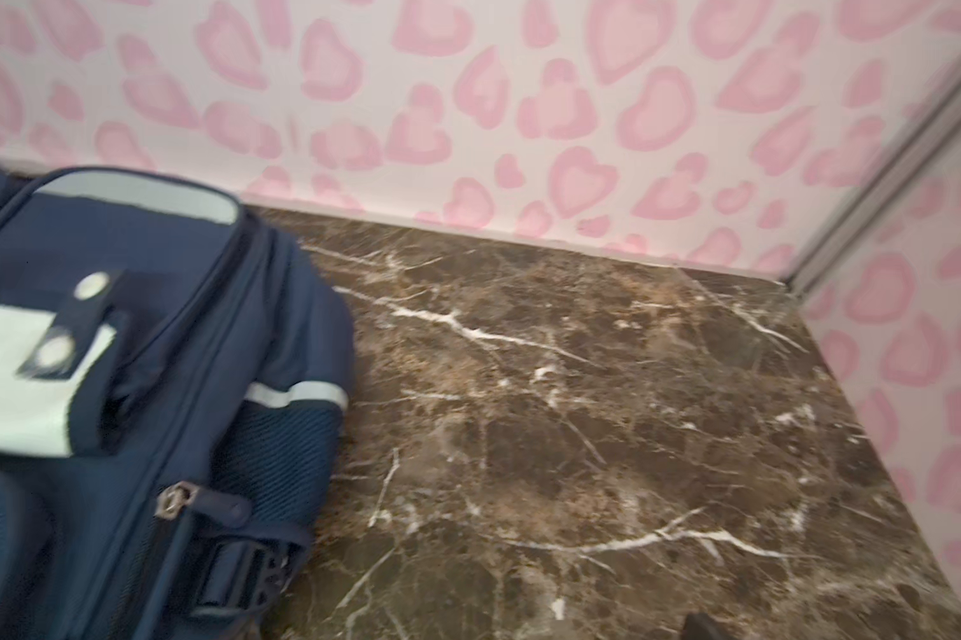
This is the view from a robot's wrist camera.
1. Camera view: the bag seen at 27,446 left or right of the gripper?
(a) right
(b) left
b
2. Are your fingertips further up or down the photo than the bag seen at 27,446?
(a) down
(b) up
a
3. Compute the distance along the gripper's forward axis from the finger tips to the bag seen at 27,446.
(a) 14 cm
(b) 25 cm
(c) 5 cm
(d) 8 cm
d
